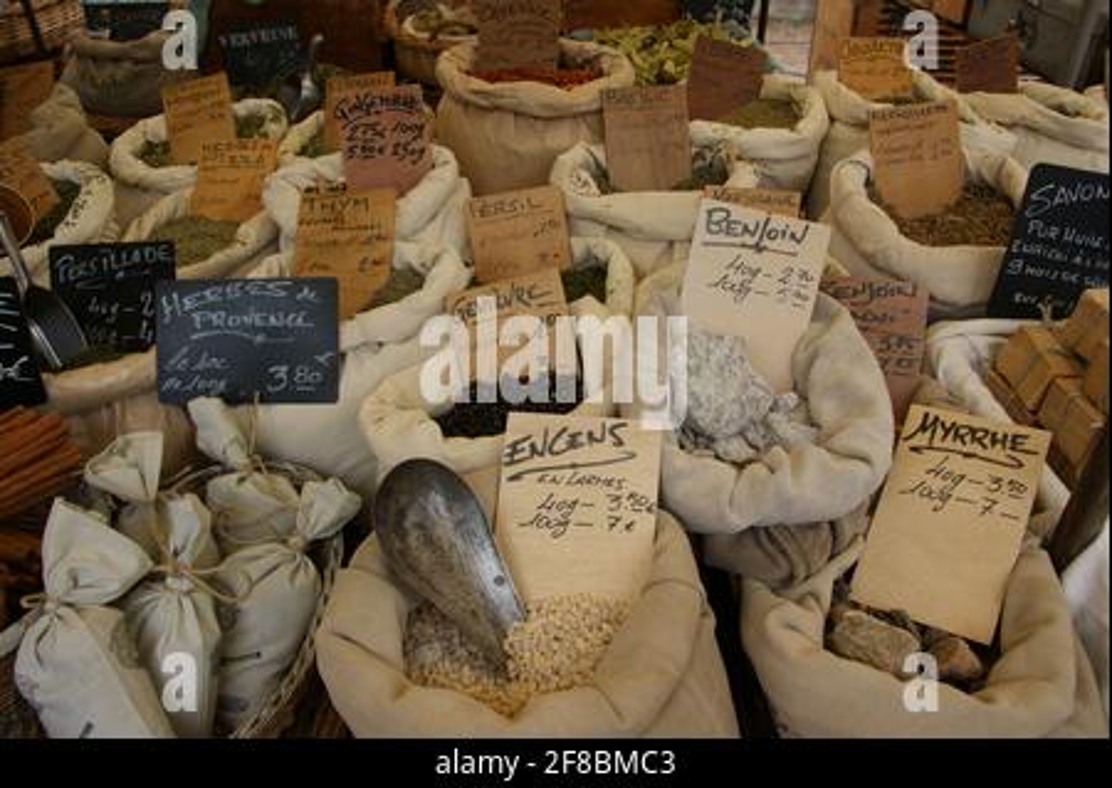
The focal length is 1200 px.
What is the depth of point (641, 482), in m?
1.099
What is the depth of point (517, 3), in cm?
177.8
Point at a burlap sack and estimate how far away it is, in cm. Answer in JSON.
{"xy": [614, 705], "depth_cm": 93.3}
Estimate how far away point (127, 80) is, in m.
1.986
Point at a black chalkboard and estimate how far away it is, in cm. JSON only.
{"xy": [248, 339], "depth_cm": 123.5}
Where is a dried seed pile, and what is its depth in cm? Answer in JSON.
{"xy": [527, 645], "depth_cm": 103.8}
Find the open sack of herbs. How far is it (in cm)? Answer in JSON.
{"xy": [643, 211], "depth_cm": 145.8}
